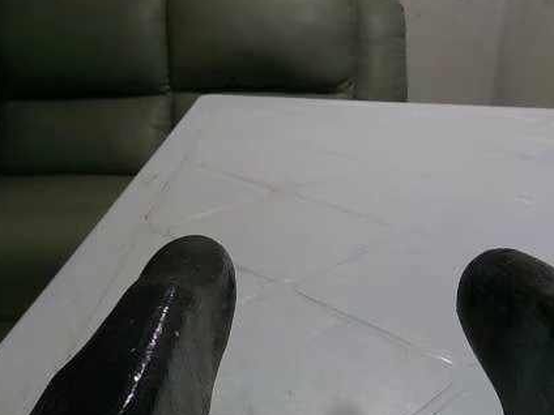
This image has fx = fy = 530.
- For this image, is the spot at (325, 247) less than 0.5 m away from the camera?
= yes
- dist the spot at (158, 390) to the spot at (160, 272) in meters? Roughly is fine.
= 0.03
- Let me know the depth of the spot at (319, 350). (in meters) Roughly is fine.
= 0.25
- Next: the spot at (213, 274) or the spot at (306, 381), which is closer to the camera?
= spot at (213, 274)
